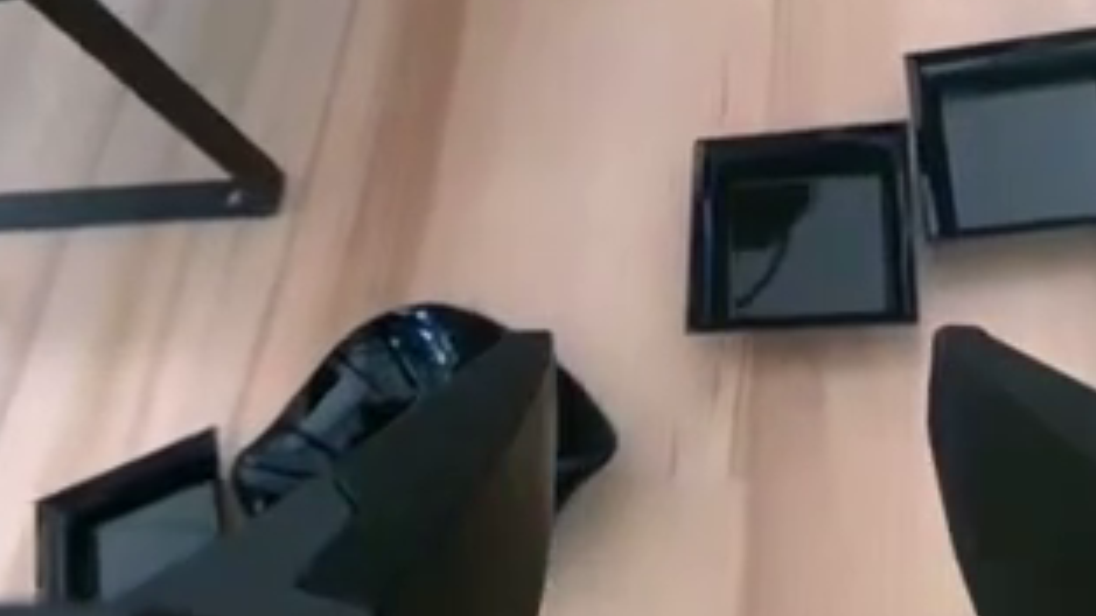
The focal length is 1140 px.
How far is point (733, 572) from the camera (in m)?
0.29
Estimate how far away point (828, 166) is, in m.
0.33
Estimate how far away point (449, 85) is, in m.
0.40
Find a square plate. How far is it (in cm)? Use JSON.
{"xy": [800, 218], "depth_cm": 32.8}
